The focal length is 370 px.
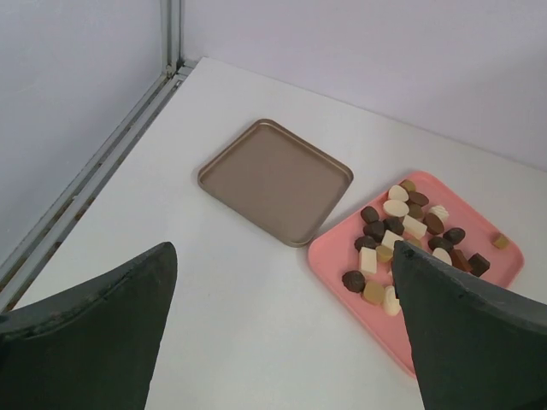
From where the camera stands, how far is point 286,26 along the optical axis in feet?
2.073

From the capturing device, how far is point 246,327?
413 millimetres

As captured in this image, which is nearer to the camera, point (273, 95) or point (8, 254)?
point (8, 254)

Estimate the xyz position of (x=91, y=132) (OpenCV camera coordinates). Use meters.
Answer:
(-0.262, -0.104, 0.537)

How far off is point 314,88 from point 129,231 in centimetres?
44.2

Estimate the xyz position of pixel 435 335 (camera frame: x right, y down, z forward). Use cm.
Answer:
(4.7, 3.8, 10.4)

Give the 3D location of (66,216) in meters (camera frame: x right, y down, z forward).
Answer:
(-0.264, 0.015, 0.475)

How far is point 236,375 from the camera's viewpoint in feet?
1.248

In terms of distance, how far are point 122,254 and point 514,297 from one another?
1.386ft

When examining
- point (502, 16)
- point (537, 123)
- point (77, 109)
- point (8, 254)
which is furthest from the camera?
point (537, 123)

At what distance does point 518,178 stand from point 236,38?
23.38 inches

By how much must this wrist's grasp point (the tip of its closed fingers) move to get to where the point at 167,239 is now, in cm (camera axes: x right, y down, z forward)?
(-13.6, 2.5, 31.0)

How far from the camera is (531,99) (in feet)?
2.034

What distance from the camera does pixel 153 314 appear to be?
0.124m

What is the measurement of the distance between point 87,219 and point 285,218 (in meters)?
0.252

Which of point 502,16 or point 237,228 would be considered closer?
point 237,228

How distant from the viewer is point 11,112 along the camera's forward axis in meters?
0.384

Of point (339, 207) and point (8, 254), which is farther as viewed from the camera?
point (339, 207)

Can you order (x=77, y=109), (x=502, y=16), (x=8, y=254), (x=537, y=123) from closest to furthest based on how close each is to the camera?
(x=8, y=254)
(x=77, y=109)
(x=502, y=16)
(x=537, y=123)

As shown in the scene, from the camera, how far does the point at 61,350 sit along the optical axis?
0.075 m

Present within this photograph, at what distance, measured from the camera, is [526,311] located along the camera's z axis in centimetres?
7.7

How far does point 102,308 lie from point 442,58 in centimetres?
67.0

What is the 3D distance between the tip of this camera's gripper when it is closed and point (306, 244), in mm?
349

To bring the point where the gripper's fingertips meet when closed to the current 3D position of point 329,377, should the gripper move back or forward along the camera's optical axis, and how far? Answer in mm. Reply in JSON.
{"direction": "forward", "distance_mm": 248}

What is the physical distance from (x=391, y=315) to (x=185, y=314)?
250 mm

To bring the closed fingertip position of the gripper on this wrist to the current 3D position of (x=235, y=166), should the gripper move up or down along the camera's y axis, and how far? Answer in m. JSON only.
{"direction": "up", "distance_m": 0.075}

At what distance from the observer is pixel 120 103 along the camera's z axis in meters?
0.591
